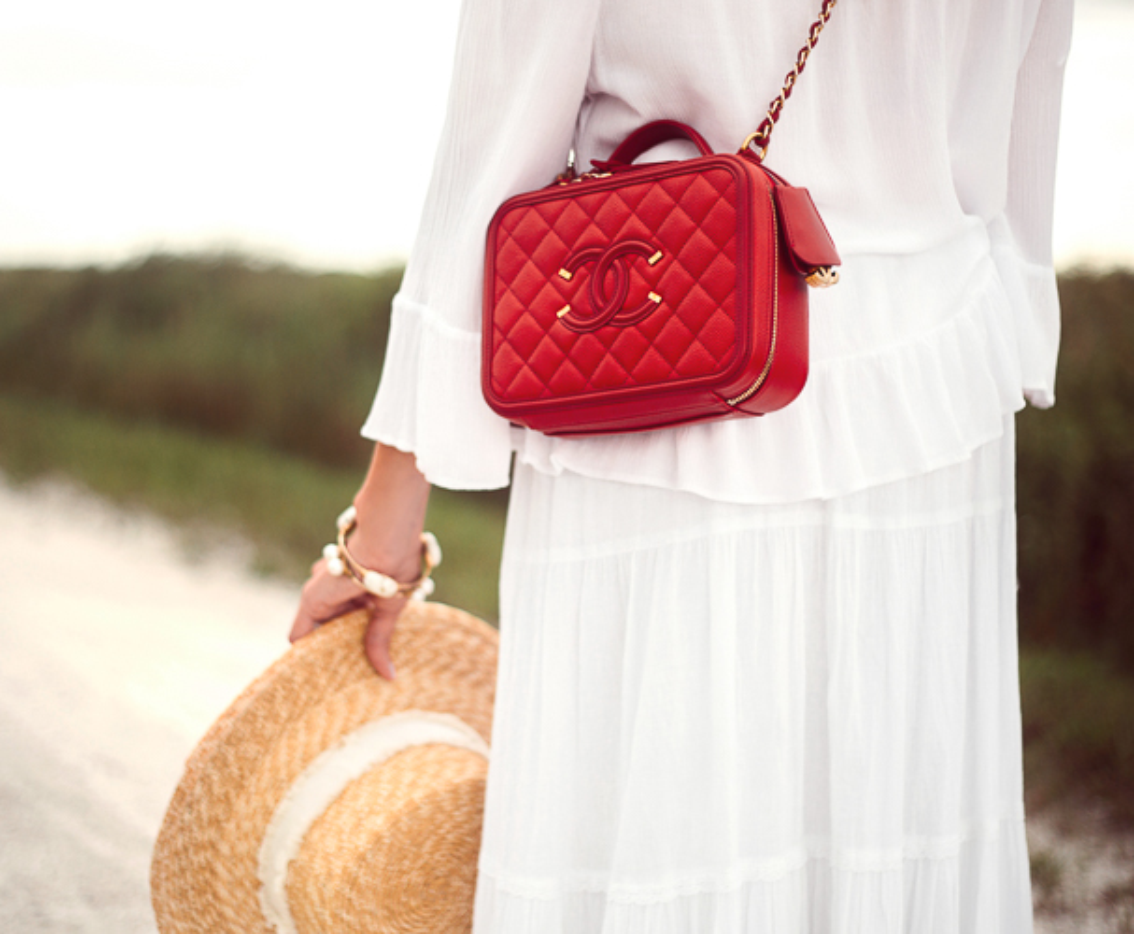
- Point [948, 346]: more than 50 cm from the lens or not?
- yes
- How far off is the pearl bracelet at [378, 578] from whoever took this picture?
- It's about 105.7 cm away.
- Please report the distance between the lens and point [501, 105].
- Approximately 92.7 cm.
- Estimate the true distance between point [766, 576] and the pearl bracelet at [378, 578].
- The distance is about 28.9 cm.
